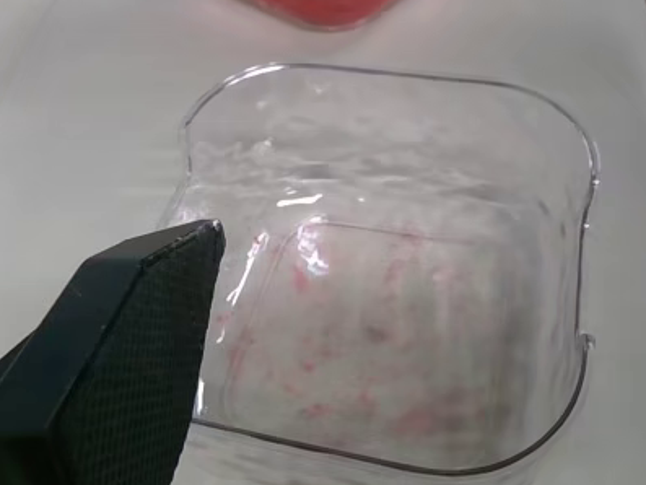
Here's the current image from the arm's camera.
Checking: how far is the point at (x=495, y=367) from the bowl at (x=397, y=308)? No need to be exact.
about 5 cm
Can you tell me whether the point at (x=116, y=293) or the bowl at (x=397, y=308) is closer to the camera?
the point at (x=116, y=293)
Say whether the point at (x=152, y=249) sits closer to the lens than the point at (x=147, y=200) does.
yes
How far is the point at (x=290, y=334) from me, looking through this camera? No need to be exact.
about 27 cm
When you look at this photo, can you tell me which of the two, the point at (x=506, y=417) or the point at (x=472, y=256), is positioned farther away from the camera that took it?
the point at (x=472, y=256)
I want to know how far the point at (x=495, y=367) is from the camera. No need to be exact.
about 25 cm
